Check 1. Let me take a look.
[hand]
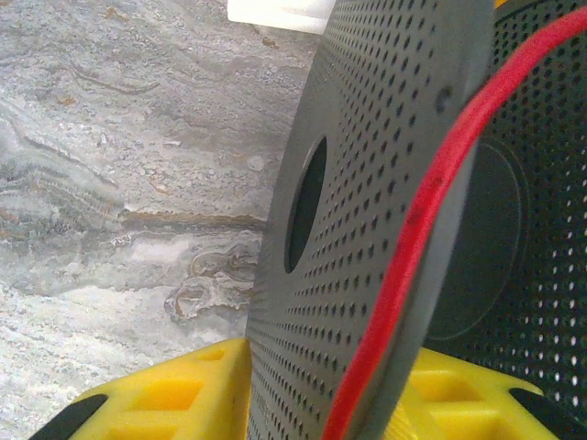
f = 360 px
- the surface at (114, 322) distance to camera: 0.218 metres
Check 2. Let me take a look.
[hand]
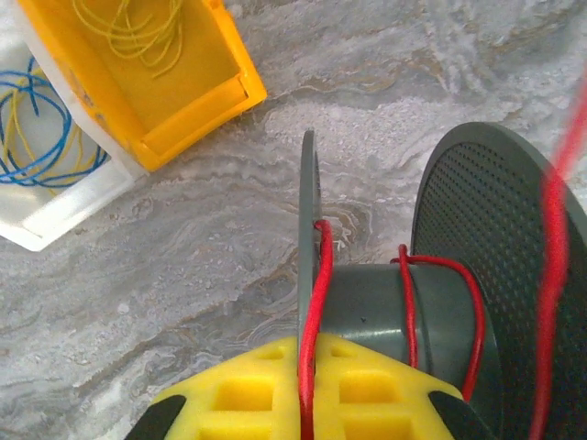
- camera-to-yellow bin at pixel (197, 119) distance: 0.291 metres
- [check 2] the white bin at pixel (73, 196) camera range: 0.290 metres
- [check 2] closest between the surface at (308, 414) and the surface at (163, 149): The surface at (308, 414)
